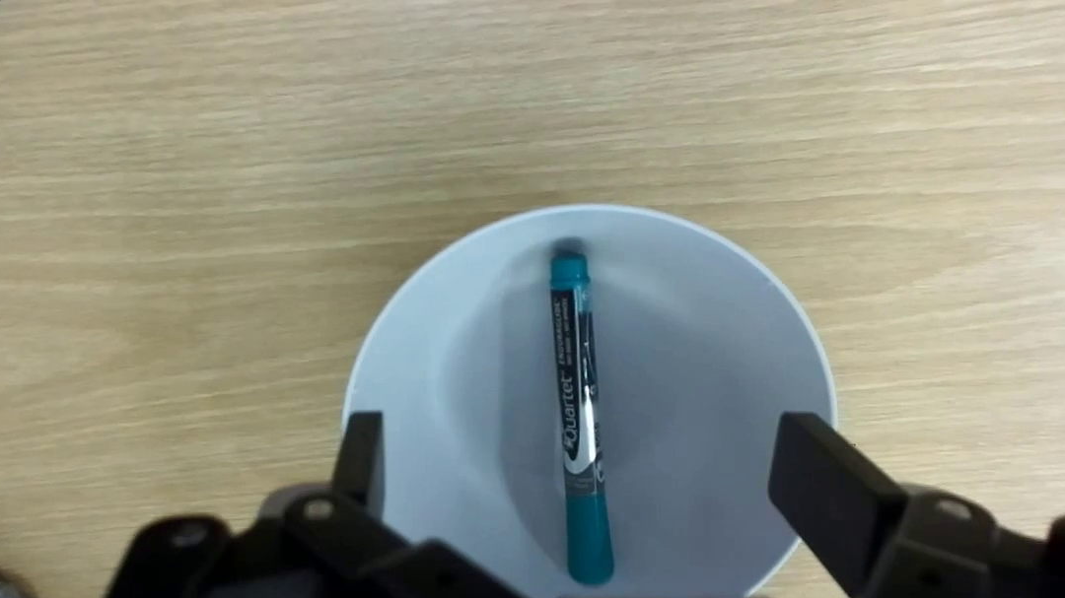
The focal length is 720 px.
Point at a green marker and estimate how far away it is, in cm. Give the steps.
Location: (579, 424)
Endpoints: (570, 251), (592, 585)
Size in the image = √((592 − 570)² + (585 − 251)²) = 335 px
Physical size ≈ 13.9 cm
Depth = focal length × physical size / size in the image = 720 × 13.9 / 335 = 29.9 cm
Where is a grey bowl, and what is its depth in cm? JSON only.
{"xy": [702, 413], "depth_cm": 30.5}
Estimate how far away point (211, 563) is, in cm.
10.1
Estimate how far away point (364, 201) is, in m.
0.293
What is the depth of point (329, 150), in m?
0.287
